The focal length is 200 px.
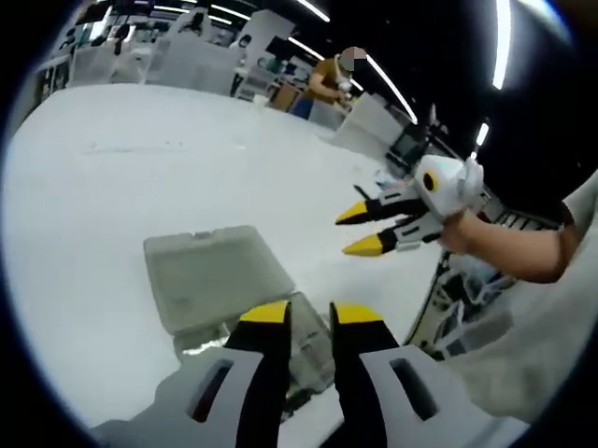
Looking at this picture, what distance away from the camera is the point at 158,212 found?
240 mm

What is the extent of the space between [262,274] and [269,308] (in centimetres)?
15.7

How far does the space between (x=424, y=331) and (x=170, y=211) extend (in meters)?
2.092

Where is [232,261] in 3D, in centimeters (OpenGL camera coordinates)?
(-10.0, -5.9, -24.6)

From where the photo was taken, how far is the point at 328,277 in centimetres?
33.7

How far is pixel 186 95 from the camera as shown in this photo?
616 millimetres

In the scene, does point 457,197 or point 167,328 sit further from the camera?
point 457,197

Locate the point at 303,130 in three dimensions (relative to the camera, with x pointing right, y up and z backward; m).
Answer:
(-0.023, 0.466, -0.997)

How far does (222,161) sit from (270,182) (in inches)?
4.90

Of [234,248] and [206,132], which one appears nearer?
[234,248]

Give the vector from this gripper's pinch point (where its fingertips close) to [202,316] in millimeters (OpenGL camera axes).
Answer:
(-105, -52, -40)

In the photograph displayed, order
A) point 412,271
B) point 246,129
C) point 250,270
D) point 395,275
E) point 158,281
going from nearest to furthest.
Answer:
point 158,281, point 250,270, point 395,275, point 412,271, point 246,129

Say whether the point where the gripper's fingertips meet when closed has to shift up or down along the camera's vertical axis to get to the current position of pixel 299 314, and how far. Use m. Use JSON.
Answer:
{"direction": "down", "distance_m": 0.070}

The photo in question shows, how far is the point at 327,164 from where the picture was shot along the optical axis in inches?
30.24

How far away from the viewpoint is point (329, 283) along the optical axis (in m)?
0.329

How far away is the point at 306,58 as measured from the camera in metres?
3.468

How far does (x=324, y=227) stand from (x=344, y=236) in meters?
0.055

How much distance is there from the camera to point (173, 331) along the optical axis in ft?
0.416

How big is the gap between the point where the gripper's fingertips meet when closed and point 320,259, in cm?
24.0

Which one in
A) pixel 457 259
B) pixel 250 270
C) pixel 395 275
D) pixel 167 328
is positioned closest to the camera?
pixel 167 328

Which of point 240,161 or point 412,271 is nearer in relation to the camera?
point 240,161

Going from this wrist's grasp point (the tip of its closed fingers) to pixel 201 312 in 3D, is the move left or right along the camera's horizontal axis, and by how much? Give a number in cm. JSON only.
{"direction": "left", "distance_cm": 10.8}

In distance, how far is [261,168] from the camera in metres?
0.483

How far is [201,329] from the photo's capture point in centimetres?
14.3

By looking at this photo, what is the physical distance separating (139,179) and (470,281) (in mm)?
2633

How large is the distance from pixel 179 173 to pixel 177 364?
0.325m

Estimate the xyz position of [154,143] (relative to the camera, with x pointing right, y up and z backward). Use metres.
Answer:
(-0.348, 0.168, -0.330)
